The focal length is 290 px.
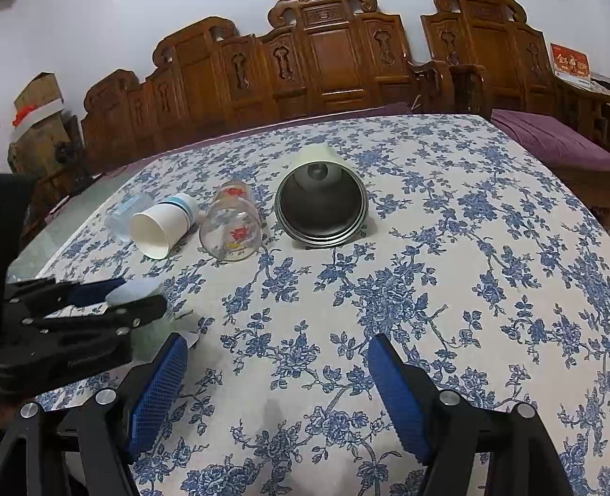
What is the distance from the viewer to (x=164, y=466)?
0.141 metres

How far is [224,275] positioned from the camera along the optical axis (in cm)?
29.8

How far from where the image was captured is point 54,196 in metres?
1.360

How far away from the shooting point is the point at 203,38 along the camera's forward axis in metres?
1.168

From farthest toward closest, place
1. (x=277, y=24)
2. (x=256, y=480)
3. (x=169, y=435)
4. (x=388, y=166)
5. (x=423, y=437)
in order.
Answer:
1. (x=277, y=24)
2. (x=388, y=166)
3. (x=169, y=435)
4. (x=256, y=480)
5. (x=423, y=437)

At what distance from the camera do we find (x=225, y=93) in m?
1.308

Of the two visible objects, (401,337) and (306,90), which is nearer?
(401,337)

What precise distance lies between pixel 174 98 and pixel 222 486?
1718 mm

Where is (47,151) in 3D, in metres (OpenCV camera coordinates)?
(-1.742, -0.712, 1.326)

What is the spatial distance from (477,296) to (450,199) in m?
0.158

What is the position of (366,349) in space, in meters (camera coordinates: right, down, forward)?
(0.046, 0.073, 0.200)

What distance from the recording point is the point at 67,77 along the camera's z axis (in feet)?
4.376

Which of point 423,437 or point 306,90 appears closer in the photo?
point 423,437

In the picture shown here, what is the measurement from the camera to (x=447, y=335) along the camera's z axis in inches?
7.56

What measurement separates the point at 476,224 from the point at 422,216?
0.212 feet

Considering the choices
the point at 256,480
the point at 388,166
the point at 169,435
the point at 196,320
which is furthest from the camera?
the point at 388,166

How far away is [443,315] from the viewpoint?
207 millimetres

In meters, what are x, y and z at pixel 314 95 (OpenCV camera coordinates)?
(0.058, -0.721, 1.240)

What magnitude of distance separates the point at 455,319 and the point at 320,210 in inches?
6.92

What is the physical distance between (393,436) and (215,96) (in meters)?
1.575

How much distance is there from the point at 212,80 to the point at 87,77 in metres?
1.076

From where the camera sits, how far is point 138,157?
1.564 metres

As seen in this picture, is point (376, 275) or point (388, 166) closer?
point (376, 275)
